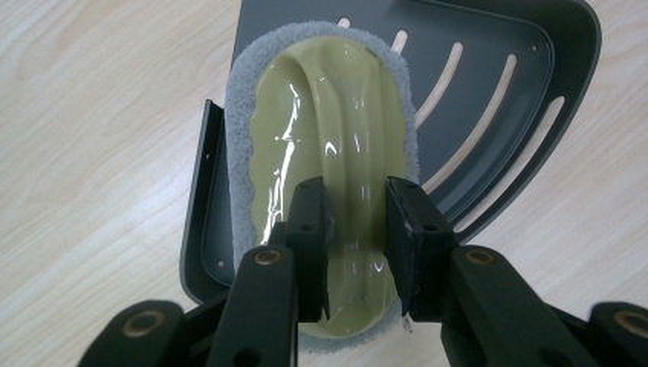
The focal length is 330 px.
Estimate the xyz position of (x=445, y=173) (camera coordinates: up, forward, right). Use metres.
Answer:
(0.007, 0.237, 0.087)

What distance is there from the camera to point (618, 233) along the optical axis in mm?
249

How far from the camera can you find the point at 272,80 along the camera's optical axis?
10.2 centimetres

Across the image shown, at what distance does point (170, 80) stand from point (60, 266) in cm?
15.0

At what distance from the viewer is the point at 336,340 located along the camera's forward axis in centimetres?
11.9

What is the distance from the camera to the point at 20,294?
8.98 inches

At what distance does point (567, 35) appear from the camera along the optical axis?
0.716 feet

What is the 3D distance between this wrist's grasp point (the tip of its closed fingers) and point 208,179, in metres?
0.13

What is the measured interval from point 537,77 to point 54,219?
0.35 m

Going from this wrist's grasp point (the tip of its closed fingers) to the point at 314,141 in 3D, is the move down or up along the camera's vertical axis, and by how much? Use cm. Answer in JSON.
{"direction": "up", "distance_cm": 2.0}

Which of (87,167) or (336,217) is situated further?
(87,167)

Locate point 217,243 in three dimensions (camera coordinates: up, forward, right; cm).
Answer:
(-4.2, 23.0, -7.4)

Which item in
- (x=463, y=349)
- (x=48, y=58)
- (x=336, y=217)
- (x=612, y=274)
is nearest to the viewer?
(x=463, y=349)

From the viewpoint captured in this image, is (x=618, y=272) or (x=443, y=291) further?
(x=618, y=272)

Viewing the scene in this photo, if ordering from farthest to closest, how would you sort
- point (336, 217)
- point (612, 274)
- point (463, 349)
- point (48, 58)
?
point (612, 274) → point (48, 58) → point (336, 217) → point (463, 349)

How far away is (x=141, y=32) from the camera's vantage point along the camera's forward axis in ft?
0.72

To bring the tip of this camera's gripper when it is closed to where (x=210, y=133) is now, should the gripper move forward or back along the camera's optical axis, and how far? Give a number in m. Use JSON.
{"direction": "forward", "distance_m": 0.085}

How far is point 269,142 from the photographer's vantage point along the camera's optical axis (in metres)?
0.10

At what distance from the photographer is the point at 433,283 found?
0.256 ft

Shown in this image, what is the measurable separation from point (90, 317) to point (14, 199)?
9.5 centimetres

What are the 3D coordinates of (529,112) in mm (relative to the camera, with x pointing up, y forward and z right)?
(51, 235, 146)

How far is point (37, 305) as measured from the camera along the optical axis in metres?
0.23

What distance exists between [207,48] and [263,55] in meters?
0.13

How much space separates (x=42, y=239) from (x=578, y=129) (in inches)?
15.31

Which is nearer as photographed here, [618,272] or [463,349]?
[463,349]

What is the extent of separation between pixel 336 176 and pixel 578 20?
219 millimetres

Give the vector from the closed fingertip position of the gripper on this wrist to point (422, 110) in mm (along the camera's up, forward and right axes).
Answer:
(59, 120, 60)
